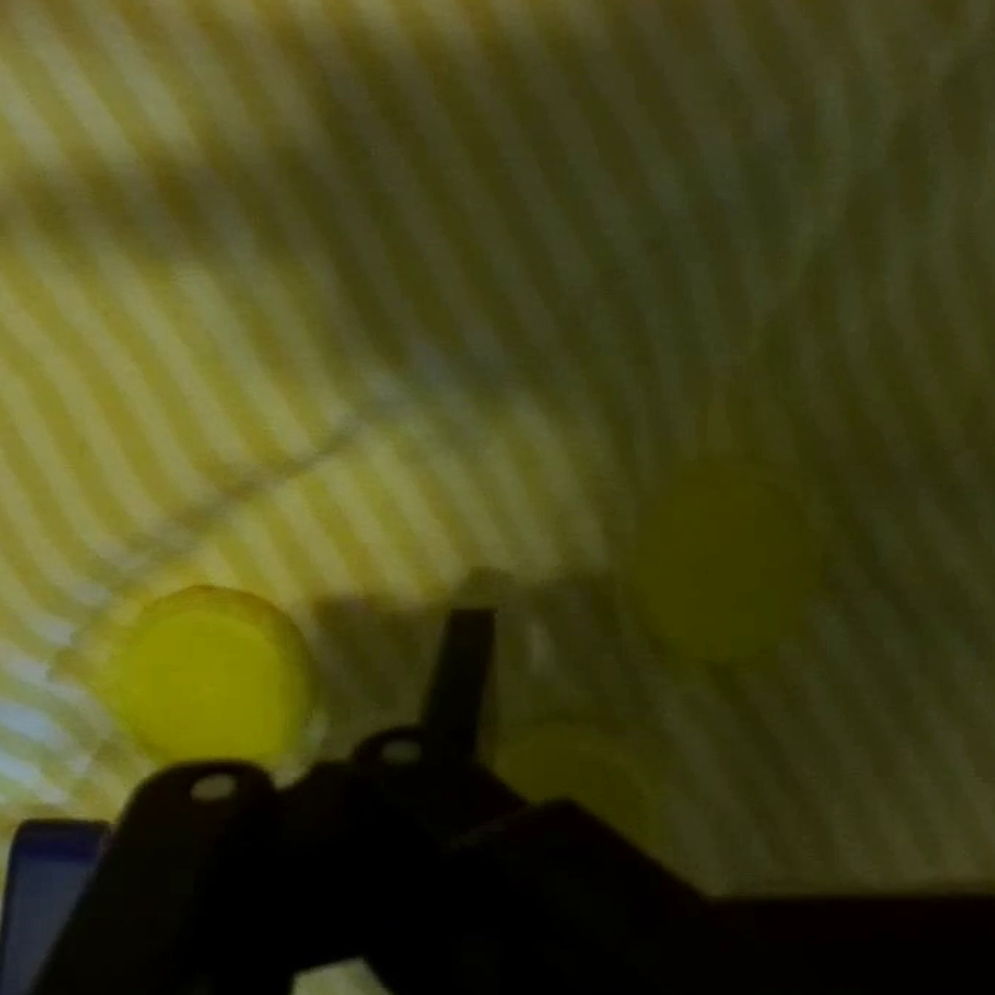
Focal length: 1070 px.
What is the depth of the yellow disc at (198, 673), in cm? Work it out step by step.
True size ≈ 3.3 cm
Endpoints: (104, 666), (312, 683)
Size in pixels = sqrt((312 - 104)^2 + (683 - 666)^2) = 209 px
Distance = focal length * true size / size in pixels = 1070 * 3.3 / 209 = 16.9 cm
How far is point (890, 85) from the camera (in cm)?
14.7
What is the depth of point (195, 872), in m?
0.096
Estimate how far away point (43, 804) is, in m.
0.185
